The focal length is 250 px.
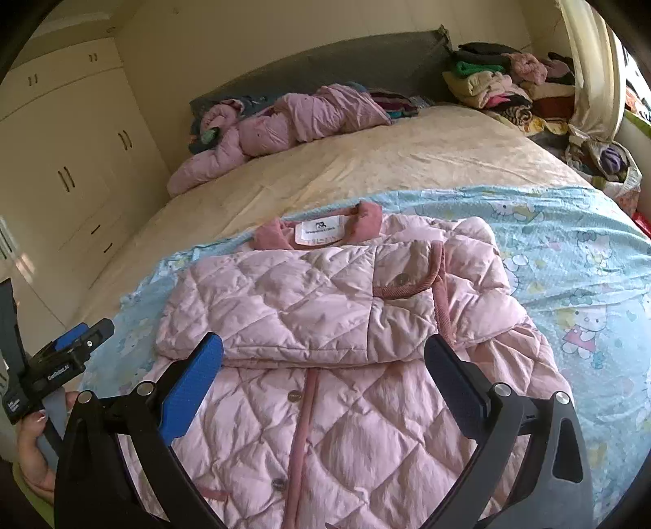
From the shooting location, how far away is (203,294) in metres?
0.328

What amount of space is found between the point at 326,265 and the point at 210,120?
1.531 metres

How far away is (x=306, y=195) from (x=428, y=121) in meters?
0.819

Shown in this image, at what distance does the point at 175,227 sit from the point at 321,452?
0.995 meters

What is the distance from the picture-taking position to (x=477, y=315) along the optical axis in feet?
0.713

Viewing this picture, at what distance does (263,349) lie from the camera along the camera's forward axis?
238mm

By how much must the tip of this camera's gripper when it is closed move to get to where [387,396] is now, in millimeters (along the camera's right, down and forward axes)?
(57, 83, 72)

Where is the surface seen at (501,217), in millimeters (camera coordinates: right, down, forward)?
(325, -90, 366)

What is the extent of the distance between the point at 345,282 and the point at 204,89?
2397mm

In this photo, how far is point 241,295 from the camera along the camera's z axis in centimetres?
29.9

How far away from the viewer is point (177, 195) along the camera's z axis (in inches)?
51.72

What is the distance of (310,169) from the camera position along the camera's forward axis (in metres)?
0.835

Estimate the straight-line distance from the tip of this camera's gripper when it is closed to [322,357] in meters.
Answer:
0.108

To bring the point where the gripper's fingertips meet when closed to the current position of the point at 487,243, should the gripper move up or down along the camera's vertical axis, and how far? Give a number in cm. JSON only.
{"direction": "up", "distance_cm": 6.6}

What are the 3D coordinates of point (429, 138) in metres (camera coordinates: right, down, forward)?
(0.400, -0.484, 0.792)

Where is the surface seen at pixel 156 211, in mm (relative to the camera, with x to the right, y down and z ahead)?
(-1735, -566, 2122)

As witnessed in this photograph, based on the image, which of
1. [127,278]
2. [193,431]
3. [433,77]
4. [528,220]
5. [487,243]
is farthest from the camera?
[433,77]

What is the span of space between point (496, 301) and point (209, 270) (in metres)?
0.395

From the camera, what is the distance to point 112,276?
0.770 meters

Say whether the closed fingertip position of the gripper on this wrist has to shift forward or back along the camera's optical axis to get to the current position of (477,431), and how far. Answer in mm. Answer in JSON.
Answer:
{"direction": "back", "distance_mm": 76}

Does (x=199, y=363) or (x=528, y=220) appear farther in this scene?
(x=528, y=220)

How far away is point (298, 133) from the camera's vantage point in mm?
1136

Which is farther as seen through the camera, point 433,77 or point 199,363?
point 433,77

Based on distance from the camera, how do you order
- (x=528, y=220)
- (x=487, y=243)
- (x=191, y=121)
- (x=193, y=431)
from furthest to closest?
(x=191, y=121), (x=528, y=220), (x=487, y=243), (x=193, y=431)

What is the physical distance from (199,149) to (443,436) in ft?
5.526

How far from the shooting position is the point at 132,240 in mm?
1015

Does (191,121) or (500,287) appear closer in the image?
(500,287)
